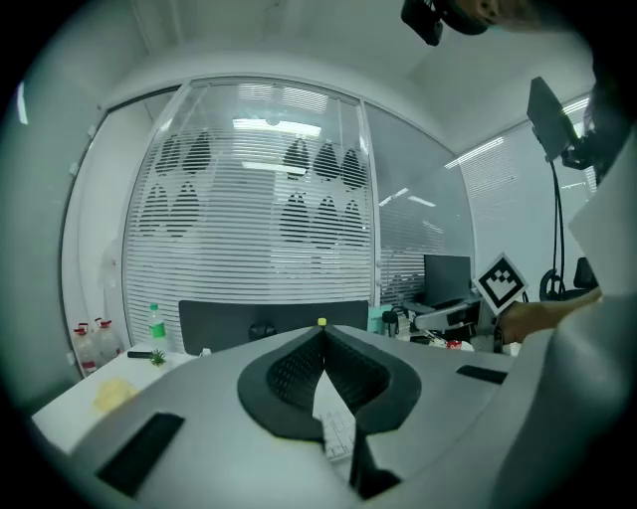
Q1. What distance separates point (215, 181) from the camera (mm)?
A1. I'd estimate 567 millimetres.

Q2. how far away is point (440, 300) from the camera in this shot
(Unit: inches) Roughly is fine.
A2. Roughly 25 inches.

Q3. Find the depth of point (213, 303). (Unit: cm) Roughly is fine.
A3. It's about 47 centimetres away.

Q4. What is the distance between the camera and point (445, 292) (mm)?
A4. Approximately 661 millimetres.

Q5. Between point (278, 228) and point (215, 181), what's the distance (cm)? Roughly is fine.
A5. approx 38 centimetres

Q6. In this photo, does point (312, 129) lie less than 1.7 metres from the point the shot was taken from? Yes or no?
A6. Yes

